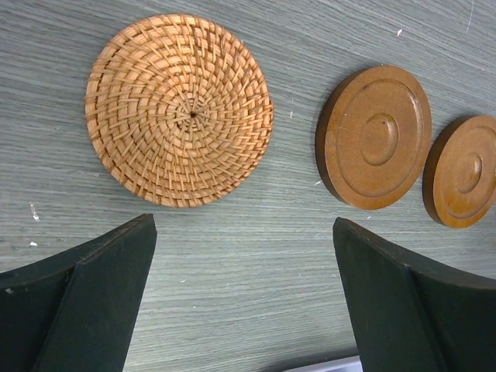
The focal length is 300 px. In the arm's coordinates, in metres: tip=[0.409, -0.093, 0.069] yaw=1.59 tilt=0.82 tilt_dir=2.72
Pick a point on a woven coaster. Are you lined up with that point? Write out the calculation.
Woven coaster: at (180, 110)
Where the gripper would land if it went straight down: (214, 203)
Offset right in the image ≈ -0.020 m
Offset up in the image ≈ 0.055 m
Image right, in the arm's axes = (cos(yaw), sin(yaw)) = (cos(1.59), sin(1.59)) = (-0.019, 1.000)
Image up, in the arm's axes = (-sin(yaw), cos(yaw)) = (-1.000, -0.019)
Move = offset right × image right + offset up × image up = -0.020 × (-0.019, 1.000) + 0.055 × (-1.000, -0.019) = (-0.055, -0.021) m
New position = tip + move = (0.409, -0.093) + (-0.055, -0.021) = (0.354, -0.114) m
Length of the move = √((-0.055)² + (-0.021)²) = 0.059 m
Lined up (within 0.02 m)? 0.059 ≥ 0.02, so no
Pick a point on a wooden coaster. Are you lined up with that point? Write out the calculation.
Wooden coaster: at (373, 136)
Where the gripper would land if it went straight down: (214, 203)
Offset right in the image ≈ 0.127 m
Offset up in the image ≈ 0.044 m
Image right, in the arm's axes = (cos(yaw), sin(yaw)) = (cos(1.59), sin(1.59)) = (-0.019, 1.000)
Image up, in the arm's axes = (-sin(yaw), cos(yaw)) = (-1.000, -0.019)
Move = offset right × image right + offset up × image up = 0.127 × (-0.019, 1.000) + 0.044 × (-1.000, -0.019) = (-0.046, 0.126) m
New position = tip + move = (0.409, -0.093) + (-0.046, 0.126) = (0.363, 0.033) m
Length of the move = √((-0.046)² + 0.126²) = 0.134 m
Lined up (within 0.02 m)? 0.134 ≥ 0.02, so no
